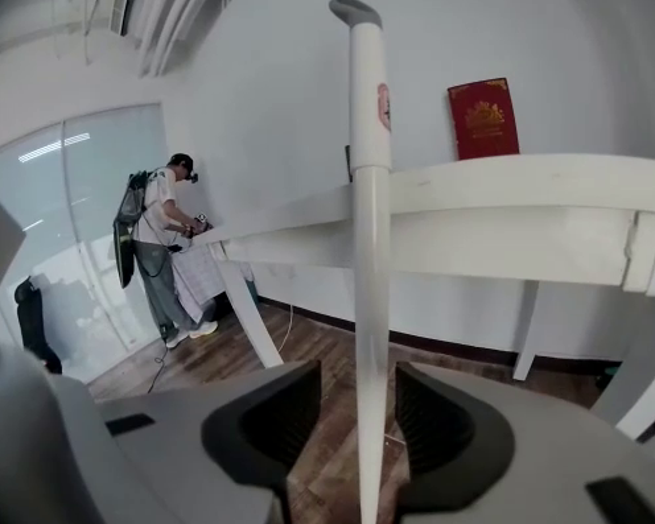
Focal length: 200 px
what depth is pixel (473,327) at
63.3 centimetres.
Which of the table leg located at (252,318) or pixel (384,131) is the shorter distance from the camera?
Pixel (384,131).
